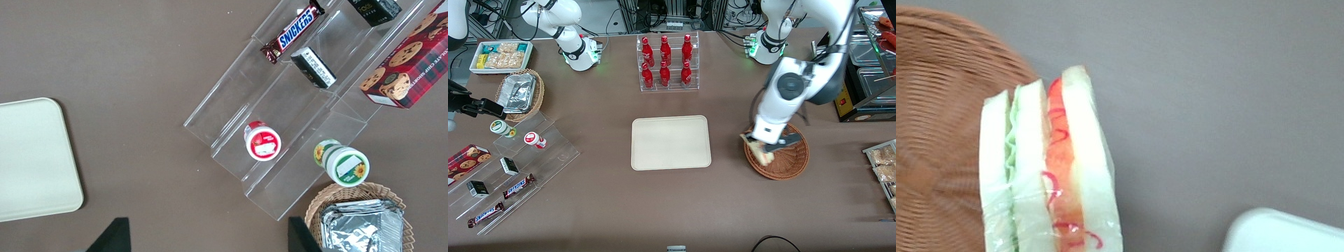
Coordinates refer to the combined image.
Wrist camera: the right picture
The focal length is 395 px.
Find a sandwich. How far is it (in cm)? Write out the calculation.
Position in the image: (1051, 242)
Edges: (986, 251), (1121, 234)
Span in pixels = sqrt((1121 - 986)**2 + (251 - 234)**2) = 136 px
Actual span ~ 4.7 cm
Depth = focal length * actual span / span in pixels = 395 * 4.7 / 136 = 13.7 cm
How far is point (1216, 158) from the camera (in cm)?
37.6
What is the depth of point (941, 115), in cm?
37.2
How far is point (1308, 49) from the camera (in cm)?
36.3
